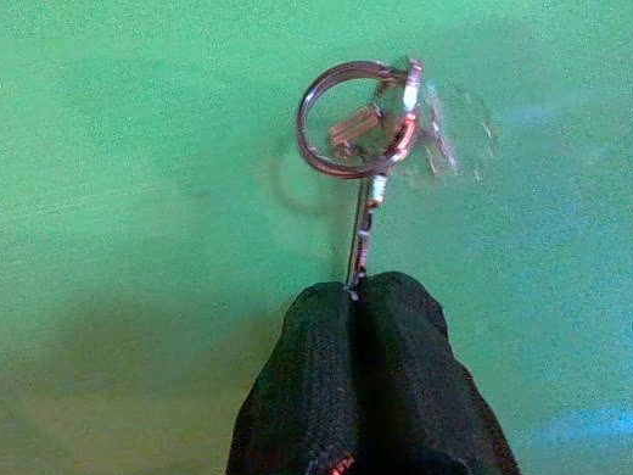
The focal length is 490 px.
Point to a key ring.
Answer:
(357, 119)

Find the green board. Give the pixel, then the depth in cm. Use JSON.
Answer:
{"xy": [101, 144], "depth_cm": 10.8}

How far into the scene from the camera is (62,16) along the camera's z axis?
11.4cm

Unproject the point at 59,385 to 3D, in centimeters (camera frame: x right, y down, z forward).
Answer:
(-5.4, 3.1, 10.2)

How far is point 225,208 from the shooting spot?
10.7 centimetres

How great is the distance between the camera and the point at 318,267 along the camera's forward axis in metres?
0.106

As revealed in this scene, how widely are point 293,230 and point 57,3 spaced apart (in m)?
0.078

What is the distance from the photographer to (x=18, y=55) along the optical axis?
11.3 cm

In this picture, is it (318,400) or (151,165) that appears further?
(151,165)

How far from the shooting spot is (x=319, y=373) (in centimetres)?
6.6

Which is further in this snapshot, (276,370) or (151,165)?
(151,165)

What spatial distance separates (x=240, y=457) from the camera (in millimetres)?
64

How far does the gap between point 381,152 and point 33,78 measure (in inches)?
3.17

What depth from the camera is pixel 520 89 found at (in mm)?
113

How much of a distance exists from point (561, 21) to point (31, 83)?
0.123 meters

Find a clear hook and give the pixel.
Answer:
[423, 127]

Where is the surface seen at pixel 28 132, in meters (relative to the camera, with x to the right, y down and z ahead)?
(-0.064, -0.023, 0.109)

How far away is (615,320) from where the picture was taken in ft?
0.366

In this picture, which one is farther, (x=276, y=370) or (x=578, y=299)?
(x=578, y=299)

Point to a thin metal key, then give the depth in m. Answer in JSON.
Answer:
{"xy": [363, 235], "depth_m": 0.106}

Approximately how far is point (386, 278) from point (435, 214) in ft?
0.073
